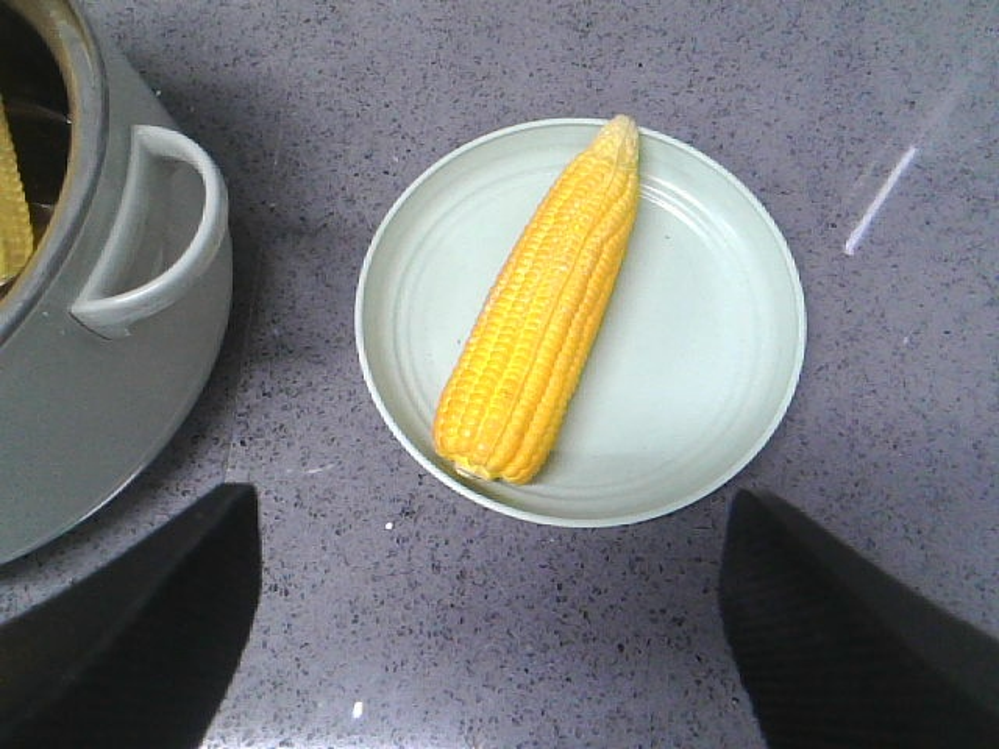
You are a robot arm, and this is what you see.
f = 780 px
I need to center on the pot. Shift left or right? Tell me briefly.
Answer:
Should be left.
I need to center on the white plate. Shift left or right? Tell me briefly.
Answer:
Right, no doubt.
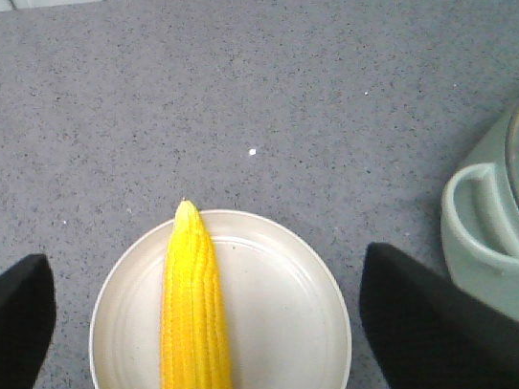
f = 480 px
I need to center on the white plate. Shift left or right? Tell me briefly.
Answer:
Should be right.
